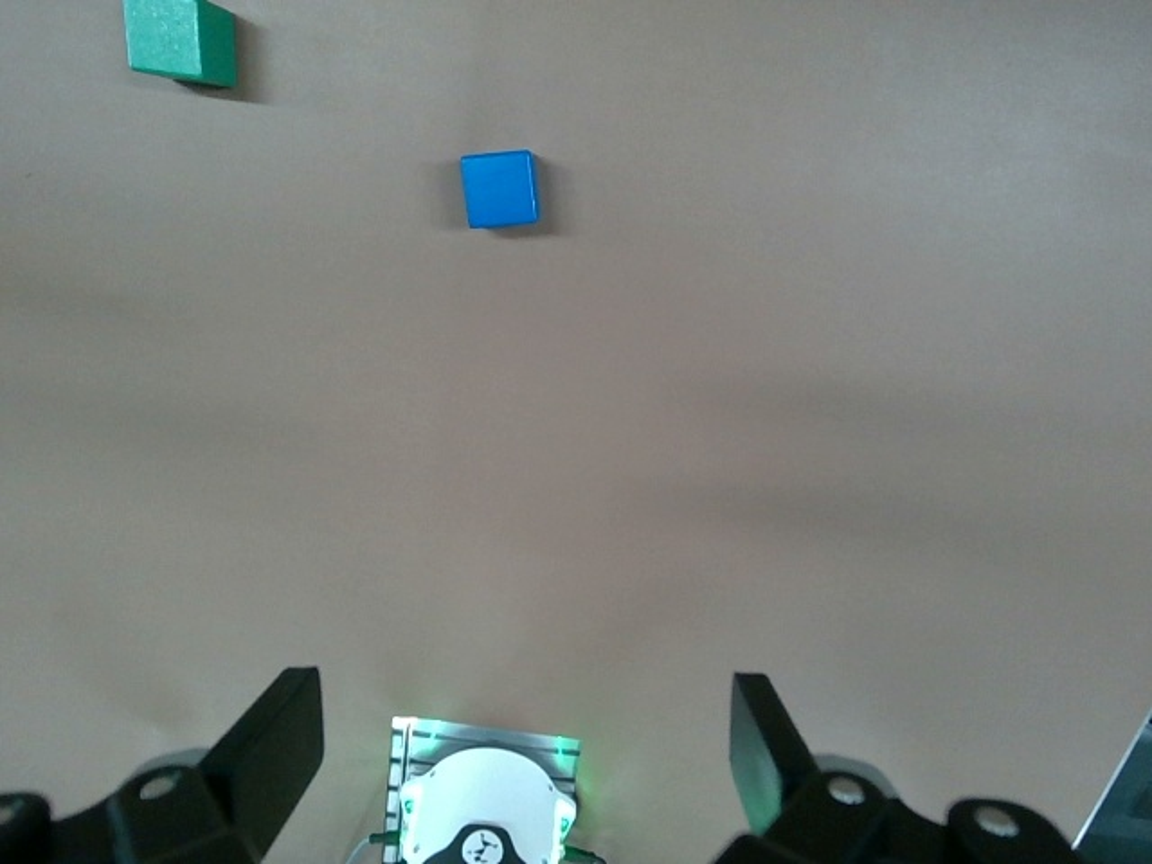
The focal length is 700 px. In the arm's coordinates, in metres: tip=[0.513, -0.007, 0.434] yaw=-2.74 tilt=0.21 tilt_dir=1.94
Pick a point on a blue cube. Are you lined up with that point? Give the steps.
Blue cube: pixel (497, 179)
Spot straight below the gripper: (564, 338)
Gap right in the image: about -0.043 m
Gap up in the image: about 0.124 m
Image right, in the arm's axes = (cos(yaw), sin(yaw)) = (cos(-2.74), sin(-2.74)) = (-0.920, -0.391)
Image up, in the arm's axes = (-sin(yaw), cos(yaw)) = (0.391, -0.920)
Move = gap right * image right + gap up * image up = -0.043 * (-0.920, -0.391) + 0.124 * (0.391, -0.920) = (0.088, -0.097) m
Goal = tip + move = (0.513, -0.007) + (0.088, -0.097) = (0.601, -0.104) m
Length of the move = sqrt(0.088^2 + (-0.097)^2) = 0.131 m
Lined up (within 0.02 m)? 0.131 >= 0.02, so no
